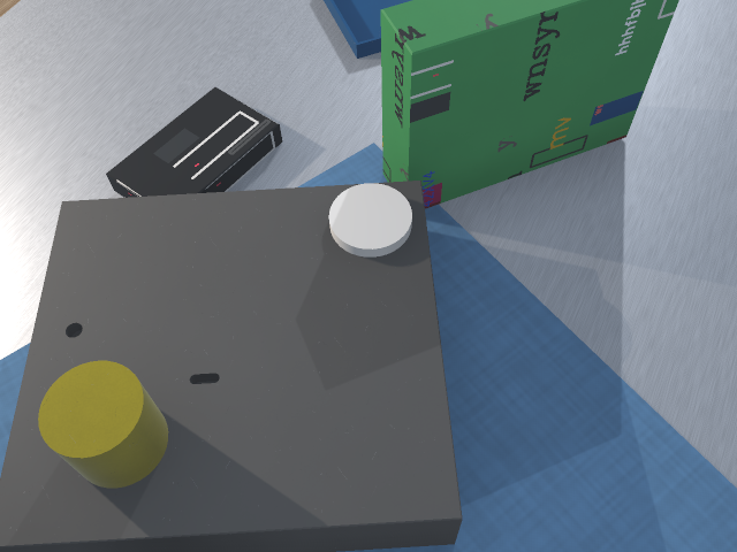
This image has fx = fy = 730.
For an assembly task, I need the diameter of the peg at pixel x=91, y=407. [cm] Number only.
3.9

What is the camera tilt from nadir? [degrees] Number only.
33

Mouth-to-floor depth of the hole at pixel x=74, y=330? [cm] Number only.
0.7

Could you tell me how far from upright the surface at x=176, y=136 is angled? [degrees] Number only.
90

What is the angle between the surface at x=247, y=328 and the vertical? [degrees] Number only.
90

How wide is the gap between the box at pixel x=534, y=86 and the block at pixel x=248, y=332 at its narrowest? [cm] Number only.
0.9

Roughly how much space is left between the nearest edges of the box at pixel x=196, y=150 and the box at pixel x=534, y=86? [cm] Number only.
6.8

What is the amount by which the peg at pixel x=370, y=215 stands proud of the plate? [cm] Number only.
0.7

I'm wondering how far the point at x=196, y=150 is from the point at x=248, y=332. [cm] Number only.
14.8

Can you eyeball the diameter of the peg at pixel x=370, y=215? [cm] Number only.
4.1

